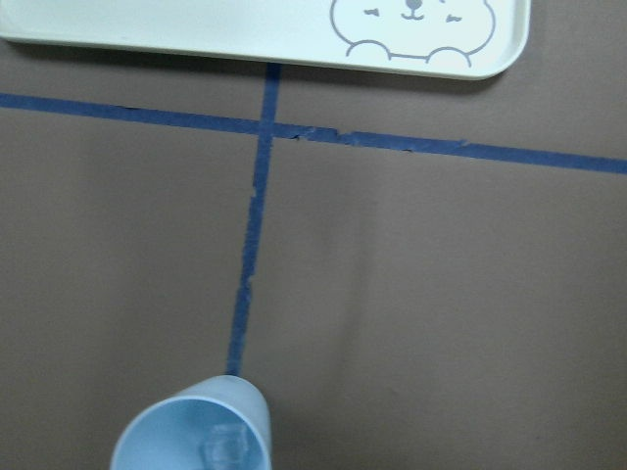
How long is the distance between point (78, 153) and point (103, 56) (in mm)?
70

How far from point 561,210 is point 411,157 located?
0.347 feet

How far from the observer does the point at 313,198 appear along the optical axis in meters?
0.306

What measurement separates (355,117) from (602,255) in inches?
7.43

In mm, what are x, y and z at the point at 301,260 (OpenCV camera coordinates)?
(-9, 18, 304)

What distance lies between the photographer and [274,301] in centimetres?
30.3

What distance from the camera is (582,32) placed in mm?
310

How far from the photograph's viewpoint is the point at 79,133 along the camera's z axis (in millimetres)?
312

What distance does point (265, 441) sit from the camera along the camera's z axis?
8.93 inches

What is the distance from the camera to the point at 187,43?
312 mm

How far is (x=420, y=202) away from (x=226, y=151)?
5.36 inches

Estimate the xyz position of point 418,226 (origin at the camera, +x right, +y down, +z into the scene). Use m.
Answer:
(0.070, -0.005, 0.304)

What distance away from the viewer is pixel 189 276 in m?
0.305

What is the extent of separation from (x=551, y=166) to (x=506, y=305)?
0.321 feet

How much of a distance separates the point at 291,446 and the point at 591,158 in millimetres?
277

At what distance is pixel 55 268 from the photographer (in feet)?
1.007

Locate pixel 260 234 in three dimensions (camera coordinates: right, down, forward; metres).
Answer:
(-0.037, 0.001, 0.306)

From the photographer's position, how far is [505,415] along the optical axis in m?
0.296
